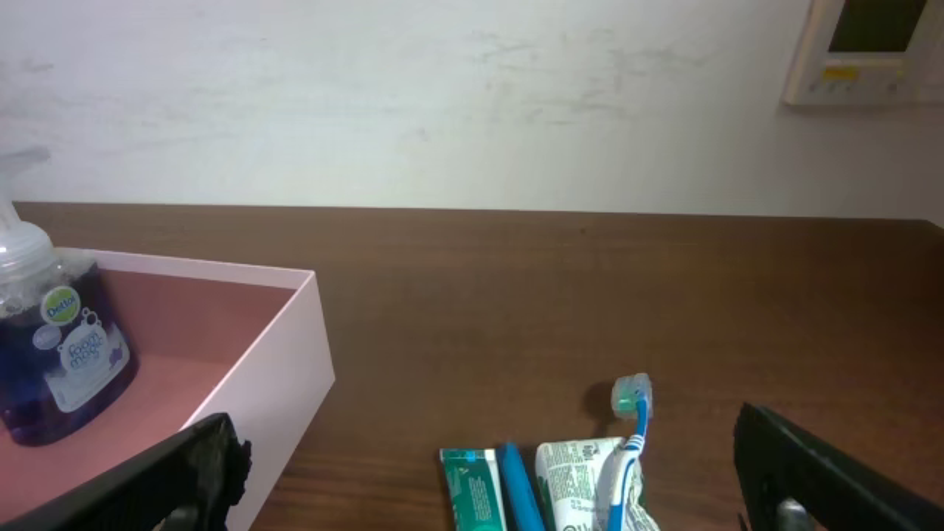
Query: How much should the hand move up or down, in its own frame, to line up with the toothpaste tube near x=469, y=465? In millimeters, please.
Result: down by 149 millimeters
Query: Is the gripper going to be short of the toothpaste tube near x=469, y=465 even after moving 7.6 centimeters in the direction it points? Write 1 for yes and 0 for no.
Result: 1
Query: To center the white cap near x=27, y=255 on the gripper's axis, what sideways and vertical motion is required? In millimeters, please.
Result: left by 248 millimeters, down by 35 millimeters
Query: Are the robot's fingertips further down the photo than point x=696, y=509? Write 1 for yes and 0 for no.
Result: 0
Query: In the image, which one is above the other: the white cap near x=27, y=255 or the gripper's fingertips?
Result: the white cap near x=27, y=255
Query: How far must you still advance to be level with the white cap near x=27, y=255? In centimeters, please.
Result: ~17.0 centimeters
